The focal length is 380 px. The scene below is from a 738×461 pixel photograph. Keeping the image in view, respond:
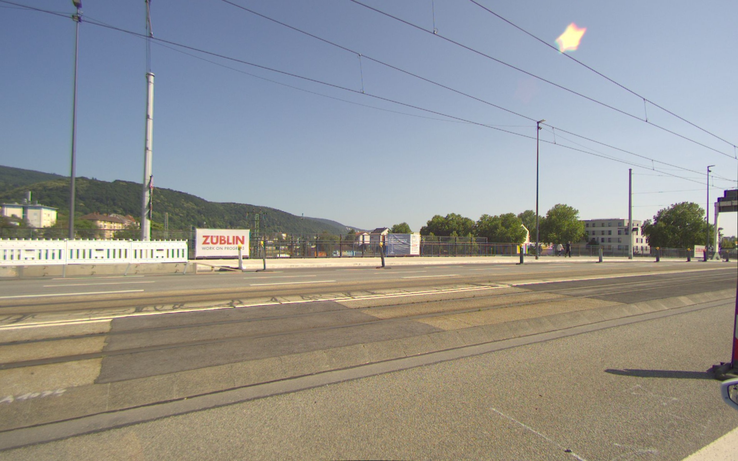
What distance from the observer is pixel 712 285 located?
10785 millimetres

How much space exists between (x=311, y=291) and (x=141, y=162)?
1549 centimetres

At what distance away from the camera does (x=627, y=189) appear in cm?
4255

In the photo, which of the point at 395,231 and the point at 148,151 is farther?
the point at 395,231

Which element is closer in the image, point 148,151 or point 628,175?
point 148,151

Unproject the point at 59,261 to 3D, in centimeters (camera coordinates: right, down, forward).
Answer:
(-1222, 107, 1477)

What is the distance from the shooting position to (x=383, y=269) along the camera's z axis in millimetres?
17990

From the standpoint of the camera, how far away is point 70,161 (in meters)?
18.0

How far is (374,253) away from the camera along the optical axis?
31568 millimetres

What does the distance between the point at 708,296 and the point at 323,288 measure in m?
9.70

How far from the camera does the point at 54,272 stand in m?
14.7

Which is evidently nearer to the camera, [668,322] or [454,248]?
[668,322]

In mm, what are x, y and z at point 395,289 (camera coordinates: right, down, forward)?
(570, 1284, 8996)

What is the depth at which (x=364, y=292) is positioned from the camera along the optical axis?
8351mm

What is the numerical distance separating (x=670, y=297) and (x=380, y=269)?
11272 millimetres

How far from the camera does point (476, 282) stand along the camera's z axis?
1065 cm

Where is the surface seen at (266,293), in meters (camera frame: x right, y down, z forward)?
(-2.28, 1.25, 8.17)

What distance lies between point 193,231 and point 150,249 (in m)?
8.48

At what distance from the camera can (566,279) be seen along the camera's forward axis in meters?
11.4

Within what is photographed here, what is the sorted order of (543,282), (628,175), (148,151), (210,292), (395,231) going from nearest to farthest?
(210,292) → (543,282) → (148,151) → (395,231) → (628,175)

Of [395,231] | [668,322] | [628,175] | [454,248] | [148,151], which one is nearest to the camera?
[668,322]

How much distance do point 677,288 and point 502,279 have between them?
14.1 ft

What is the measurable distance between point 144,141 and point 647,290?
2183 centimetres
